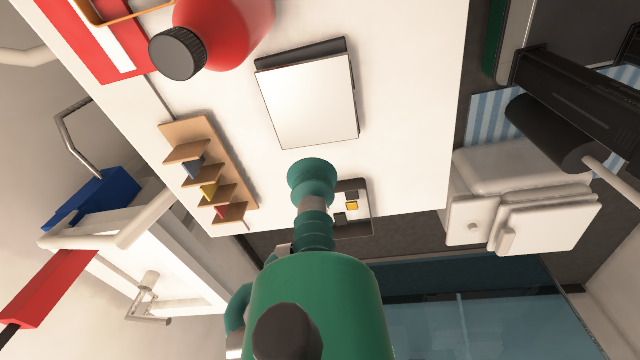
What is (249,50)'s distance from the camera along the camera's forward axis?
25.1 centimetres

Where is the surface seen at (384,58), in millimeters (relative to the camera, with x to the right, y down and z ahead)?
(97, -182, 382)

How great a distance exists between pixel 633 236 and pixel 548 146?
5.753ft

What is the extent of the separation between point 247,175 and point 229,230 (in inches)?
7.78

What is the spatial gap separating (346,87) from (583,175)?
1373 mm

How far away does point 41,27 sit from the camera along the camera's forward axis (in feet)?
1.19

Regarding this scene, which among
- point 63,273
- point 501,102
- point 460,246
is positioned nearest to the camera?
point 63,273

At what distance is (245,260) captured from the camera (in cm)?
220.6

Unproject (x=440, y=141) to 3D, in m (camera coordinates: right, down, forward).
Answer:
(0.223, -0.071, 0.473)

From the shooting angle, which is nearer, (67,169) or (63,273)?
(63,273)

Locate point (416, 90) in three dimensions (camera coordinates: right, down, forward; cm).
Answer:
(15.6, -14.5, 41.2)

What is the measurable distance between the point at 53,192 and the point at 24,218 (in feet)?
0.40

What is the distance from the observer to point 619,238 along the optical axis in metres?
1.97

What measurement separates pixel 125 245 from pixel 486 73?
4.653 ft

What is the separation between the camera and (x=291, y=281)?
0.212 ft

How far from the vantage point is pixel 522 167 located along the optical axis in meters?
1.23

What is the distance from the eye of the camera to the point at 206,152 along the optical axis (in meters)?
0.48

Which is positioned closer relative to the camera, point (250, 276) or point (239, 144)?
point (239, 144)

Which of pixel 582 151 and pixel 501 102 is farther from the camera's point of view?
pixel 501 102

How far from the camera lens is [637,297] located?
194.9cm

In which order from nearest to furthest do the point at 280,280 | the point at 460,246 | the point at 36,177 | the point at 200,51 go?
1. the point at 280,280
2. the point at 200,51
3. the point at 36,177
4. the point at 460,246

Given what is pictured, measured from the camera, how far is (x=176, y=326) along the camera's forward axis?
139.2 cm

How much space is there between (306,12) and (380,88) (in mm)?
155
